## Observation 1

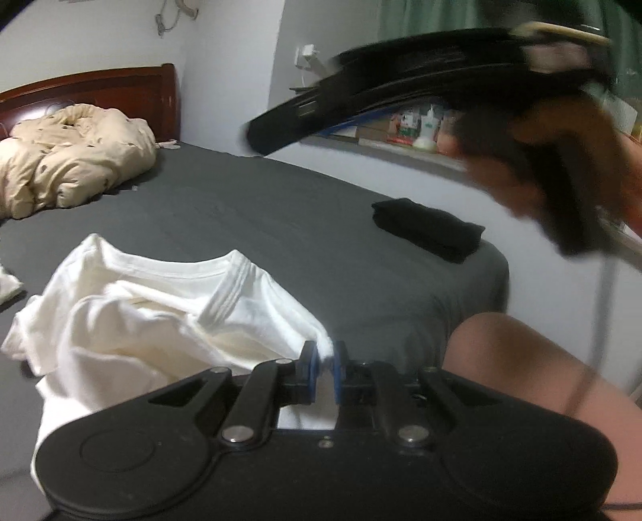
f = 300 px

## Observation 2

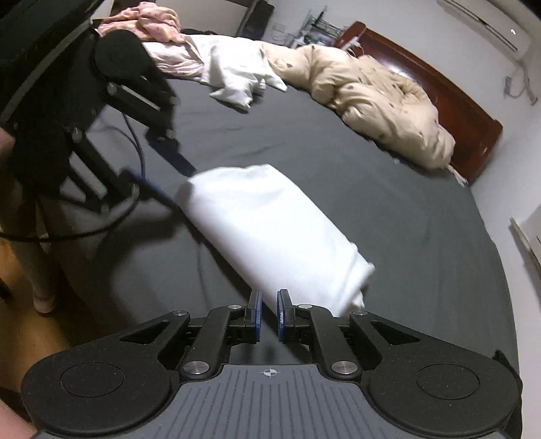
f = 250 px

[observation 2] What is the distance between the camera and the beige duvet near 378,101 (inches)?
27.1

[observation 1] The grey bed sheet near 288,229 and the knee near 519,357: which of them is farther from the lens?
grey bed sheet

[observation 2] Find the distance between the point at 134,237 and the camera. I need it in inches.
7.8

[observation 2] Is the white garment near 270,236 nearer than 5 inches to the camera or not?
no

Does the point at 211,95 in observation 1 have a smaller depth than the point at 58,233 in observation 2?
no

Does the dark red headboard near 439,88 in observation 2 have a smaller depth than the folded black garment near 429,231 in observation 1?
no

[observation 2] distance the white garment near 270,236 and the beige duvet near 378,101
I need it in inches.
28.6

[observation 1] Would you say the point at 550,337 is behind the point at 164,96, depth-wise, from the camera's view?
no

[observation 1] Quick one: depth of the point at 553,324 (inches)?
22.4

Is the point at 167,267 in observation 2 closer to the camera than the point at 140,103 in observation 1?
yes

